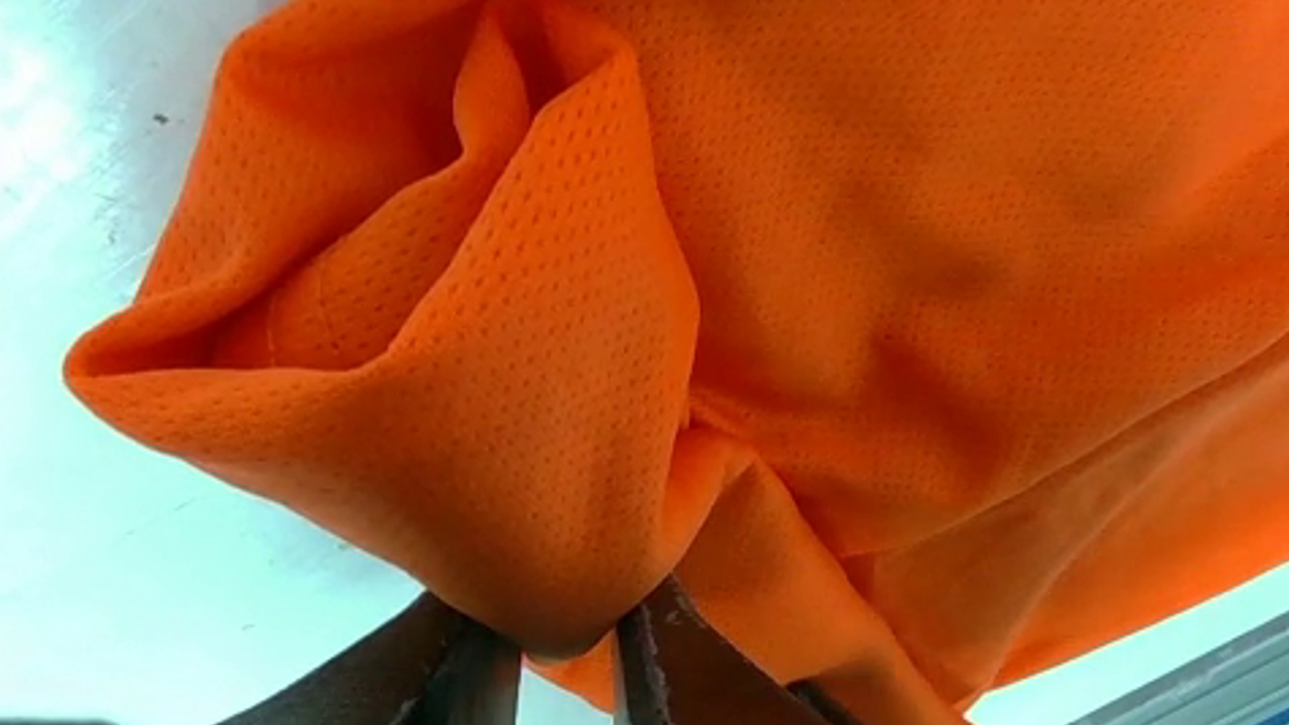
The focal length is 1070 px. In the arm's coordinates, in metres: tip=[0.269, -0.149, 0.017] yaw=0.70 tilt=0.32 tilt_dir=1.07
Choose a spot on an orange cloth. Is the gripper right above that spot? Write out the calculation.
Orange cloth: at (899, 207)
Where the gripper would land: (554, 515)
Gap right in the picture ≈ 0.044 m
Gap up in the picture ≈ 0.046 m
Picture right, in the arm's axes = (cos(yaw), sin(yaw)) = (cos(0.70), sin(0.70)) = (0.765, 0.644)
Picture up, in the arm's axes = (-sin(yaw), cos(yaw)) = (-0.644, 0.765)
Move = gap right × picture right + gap up × picture up = 0.044 × (0.765, 0.644) + 0.046 × (-0.644, 0.765) = (0.004, 0.064) m
New position = tip + move = (0.269, -0.149) + (0.004, 0.064) = (0.273, -0.085) m
Length of the move = √(0.004² + 0.064²) = 0.064 m
Lined up (within 0.02 m)? 0.064 ≥ 0.02, so no
